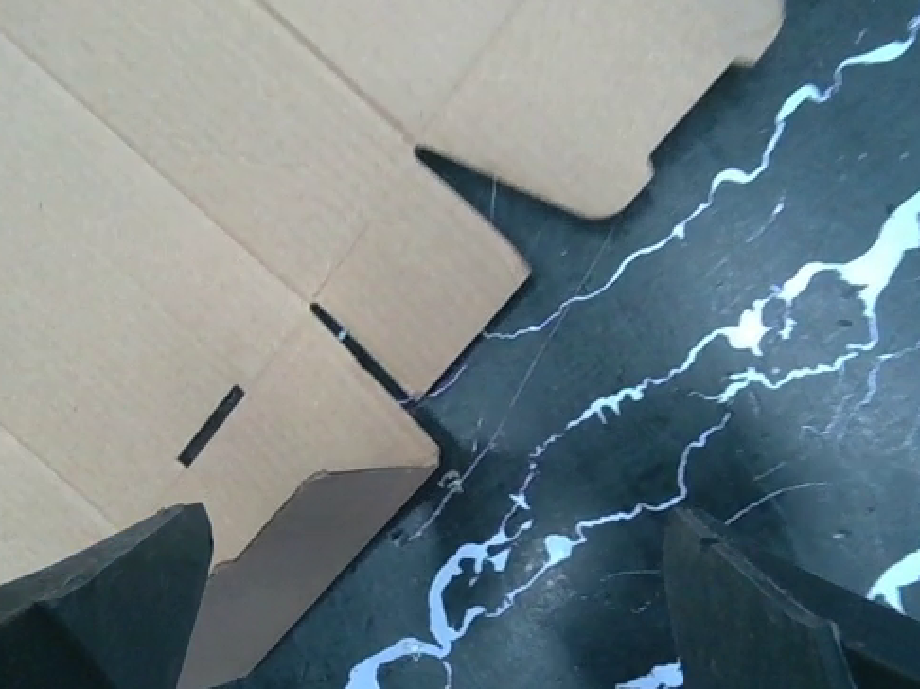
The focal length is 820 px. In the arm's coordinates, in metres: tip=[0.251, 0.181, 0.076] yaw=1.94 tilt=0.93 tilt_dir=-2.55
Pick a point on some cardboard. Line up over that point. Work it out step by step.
Cardboard: pixel (38, 175)
Spot straight below the gripper: (509, 502)
Gap right in the image ≈ -0.122 m
Gap up in the image ≈ 0.088 m
Image right, in the arm's axes = (cos(yaw), sin(yaw)) = (cos(1.94), sin(1.94)) = (-0.361, 0.933)
Image up, in the arm's axes = (-sin(yaw), cos(yaw)) = (-0.933, -0.361)
Move = gap right * image right + gap up * image up = -0.122 * (-0.361, 0.933) + 0.088 * (-0.933, -0.361) = (-0.038, -0.146) m
Target = tip + move = (0.251, 0.181) + (-0.038, -0.146) = (0.213, 0.035) m
Length of the move = sqrt((-0.038)^2 + (-0.146)^2) = 0.151 m
Already lined up (within 0.02 m)? 0.151 >= 0.02, so no
